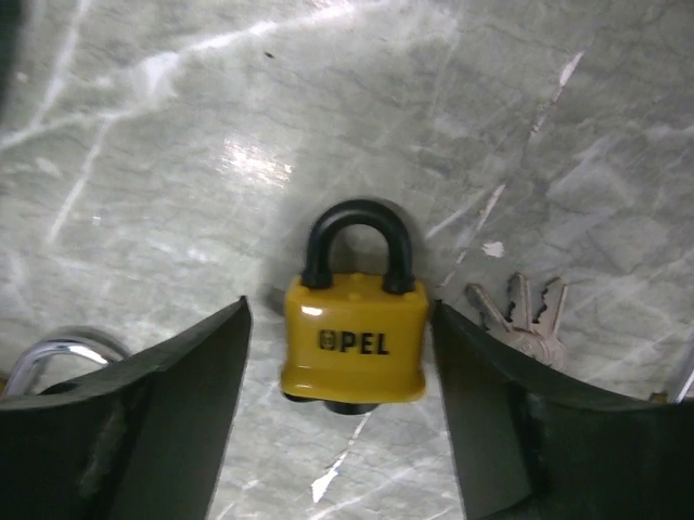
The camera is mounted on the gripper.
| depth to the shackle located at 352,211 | 5.1 in |
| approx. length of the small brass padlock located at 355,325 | 2.8 in |
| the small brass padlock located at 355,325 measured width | 1.7 in |
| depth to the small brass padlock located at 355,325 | 5.1 in |
